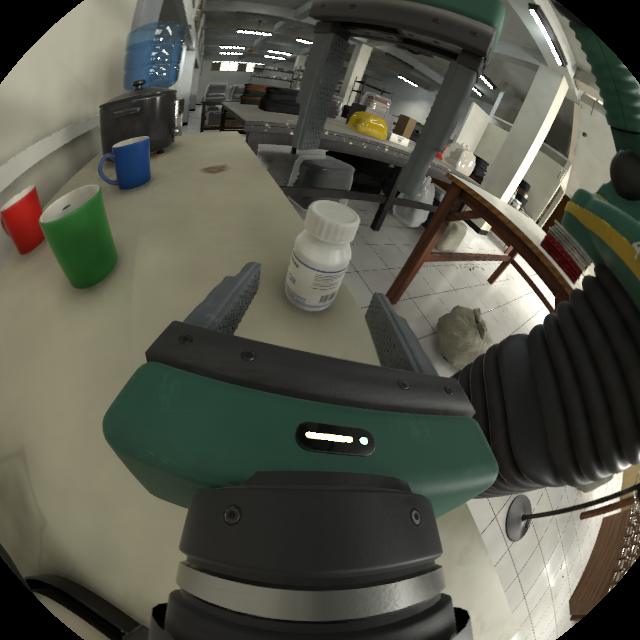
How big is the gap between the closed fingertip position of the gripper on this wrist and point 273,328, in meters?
0.059

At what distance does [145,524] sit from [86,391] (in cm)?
11.7

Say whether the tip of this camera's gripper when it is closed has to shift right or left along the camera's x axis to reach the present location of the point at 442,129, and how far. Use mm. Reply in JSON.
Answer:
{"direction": "right", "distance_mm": 73}

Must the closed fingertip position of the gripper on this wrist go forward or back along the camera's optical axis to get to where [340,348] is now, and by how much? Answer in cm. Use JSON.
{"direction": "forward", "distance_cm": 3.7}

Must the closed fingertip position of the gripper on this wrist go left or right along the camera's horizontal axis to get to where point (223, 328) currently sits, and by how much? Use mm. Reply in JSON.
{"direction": "left", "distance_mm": 41}

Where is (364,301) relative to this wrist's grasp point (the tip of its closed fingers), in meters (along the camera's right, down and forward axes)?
(0.283, -0.094, 1.303)

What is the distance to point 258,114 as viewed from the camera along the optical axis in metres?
1.221

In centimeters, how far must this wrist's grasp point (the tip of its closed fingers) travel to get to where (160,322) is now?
14.6

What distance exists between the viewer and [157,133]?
0.402 m

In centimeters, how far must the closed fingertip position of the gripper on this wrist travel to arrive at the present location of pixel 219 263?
13.5

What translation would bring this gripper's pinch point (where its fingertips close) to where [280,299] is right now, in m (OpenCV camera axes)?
(-0.037, 0.002, 0.055)

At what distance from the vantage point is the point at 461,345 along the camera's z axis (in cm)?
121.5

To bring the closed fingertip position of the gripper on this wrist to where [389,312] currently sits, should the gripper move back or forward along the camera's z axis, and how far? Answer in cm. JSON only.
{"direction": "back", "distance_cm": 2.9}

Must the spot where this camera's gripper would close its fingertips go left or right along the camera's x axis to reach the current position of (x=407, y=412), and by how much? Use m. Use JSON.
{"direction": "right", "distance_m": 0.030}

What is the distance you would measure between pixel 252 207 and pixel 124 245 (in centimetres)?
20.3

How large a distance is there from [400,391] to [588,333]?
38.7 cm

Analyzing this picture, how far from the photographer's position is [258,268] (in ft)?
0.535

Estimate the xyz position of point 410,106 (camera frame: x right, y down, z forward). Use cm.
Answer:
(446.8, -1054.0, 788.6)

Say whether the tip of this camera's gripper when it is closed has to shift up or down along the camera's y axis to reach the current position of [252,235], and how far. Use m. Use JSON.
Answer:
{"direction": "up", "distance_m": 0.089}

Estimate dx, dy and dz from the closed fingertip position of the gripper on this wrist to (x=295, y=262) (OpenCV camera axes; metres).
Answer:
(-0.018, -0.027, 0.018)
